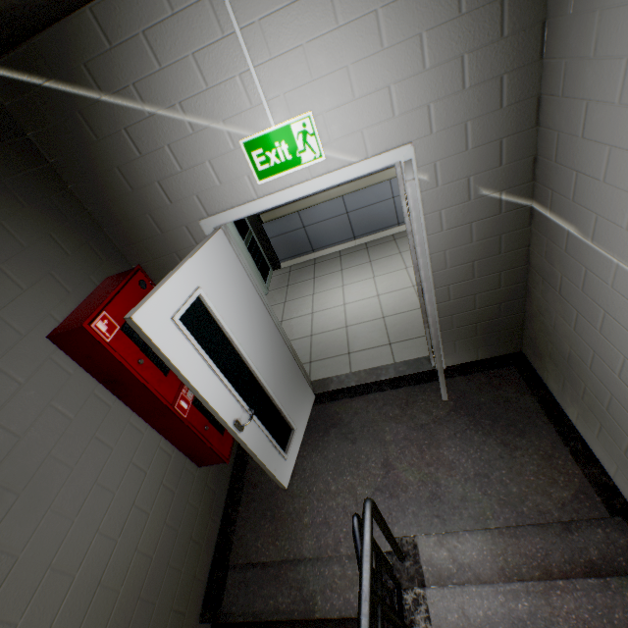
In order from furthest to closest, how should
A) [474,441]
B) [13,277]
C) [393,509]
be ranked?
1. [474,441]
2. [393,509]
3. [13,277]

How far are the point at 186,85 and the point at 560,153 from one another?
2.16 meters

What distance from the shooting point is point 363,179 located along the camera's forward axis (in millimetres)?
5137

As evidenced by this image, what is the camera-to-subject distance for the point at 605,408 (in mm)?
1971

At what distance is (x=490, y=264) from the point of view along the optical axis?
2.48 m

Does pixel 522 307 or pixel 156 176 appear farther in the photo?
pixel 522 307

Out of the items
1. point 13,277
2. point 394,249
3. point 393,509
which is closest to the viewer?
point 13,277

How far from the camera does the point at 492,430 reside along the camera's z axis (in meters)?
2.60

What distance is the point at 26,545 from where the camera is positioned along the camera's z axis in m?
1.47

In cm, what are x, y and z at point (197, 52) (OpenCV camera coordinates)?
(-64, -143, 172)

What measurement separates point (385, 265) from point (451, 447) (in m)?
3.08

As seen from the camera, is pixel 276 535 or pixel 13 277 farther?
pixel 276 535

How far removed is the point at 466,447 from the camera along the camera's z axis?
2.56 m

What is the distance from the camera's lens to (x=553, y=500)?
6.97 ft

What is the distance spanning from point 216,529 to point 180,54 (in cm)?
343

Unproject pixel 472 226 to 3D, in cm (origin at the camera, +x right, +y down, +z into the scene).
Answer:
(116, -64, 229)

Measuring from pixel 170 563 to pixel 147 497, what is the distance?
1.66ft

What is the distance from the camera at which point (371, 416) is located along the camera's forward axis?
3.07 meters

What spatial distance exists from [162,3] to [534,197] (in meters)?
2.47

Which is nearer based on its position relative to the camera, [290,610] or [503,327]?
[290,610]

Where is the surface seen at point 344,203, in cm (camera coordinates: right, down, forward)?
(54, -192, 545)

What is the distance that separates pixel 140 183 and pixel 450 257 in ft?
7.62

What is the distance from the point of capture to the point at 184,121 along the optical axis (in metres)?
1.92
